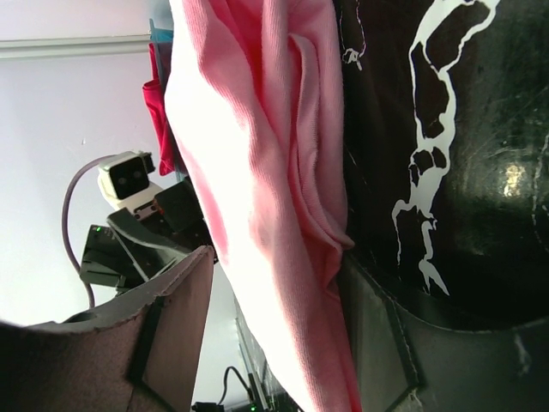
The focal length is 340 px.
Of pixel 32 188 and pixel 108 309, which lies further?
pixel 32 188

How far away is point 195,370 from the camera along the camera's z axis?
0.116m

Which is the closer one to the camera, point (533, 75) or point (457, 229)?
point (533, 75)

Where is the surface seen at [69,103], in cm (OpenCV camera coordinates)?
(-45.0, -23.0, 71.9)

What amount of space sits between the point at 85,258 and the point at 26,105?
0.517 metres

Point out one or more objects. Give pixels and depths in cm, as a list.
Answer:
- cloth [249, 172]: 12.1 cm

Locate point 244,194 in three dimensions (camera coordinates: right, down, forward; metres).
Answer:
(-0.013, -0.006, 0.132)

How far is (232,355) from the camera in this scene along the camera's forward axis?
0.967 metres

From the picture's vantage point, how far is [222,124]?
0.433ft

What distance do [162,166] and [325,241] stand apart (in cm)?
51.6

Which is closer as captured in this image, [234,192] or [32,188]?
[234,192]

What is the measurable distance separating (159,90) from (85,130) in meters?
0.312

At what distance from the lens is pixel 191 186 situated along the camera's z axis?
38.0 centimetres

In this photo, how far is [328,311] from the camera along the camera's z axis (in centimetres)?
13.4

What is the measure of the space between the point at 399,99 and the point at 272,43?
1.85 inches

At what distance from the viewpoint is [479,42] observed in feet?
0.245

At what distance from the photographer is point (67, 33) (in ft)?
2.133

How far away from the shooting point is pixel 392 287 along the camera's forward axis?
95 mm
